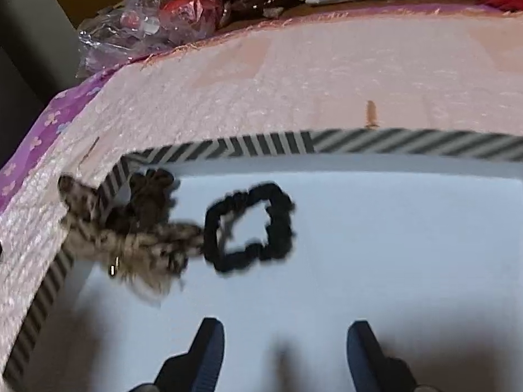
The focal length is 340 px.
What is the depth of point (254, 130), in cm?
30.5
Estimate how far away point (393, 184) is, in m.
0.208
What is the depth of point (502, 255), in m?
0.157
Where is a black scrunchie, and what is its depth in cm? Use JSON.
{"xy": [280, 235], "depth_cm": 20.5}
